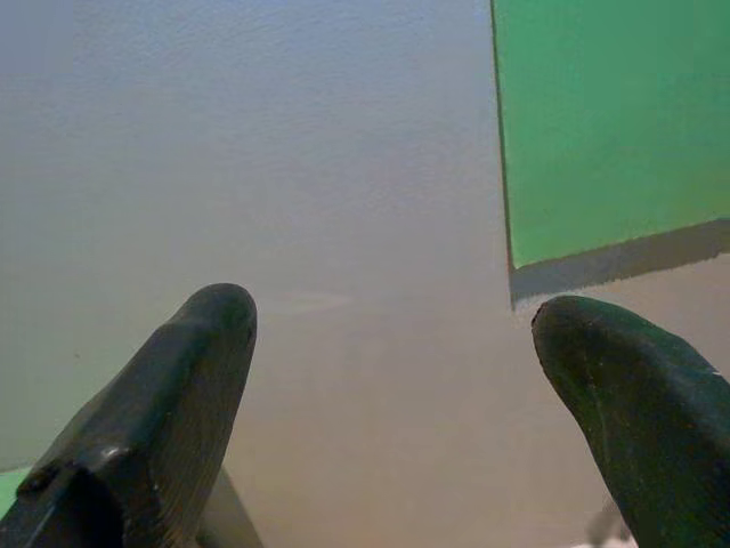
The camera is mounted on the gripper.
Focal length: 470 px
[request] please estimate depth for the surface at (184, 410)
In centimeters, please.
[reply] 6.5 centimeters
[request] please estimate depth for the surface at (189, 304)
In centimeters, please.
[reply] 8.6 centimeters
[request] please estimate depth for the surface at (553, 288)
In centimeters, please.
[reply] 34.3 centimeters
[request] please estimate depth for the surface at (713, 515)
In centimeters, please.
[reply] 5.9 centimeters
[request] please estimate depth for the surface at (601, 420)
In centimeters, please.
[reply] 8.2 centimeters
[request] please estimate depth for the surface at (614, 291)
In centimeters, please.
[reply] 34.9 centimeters
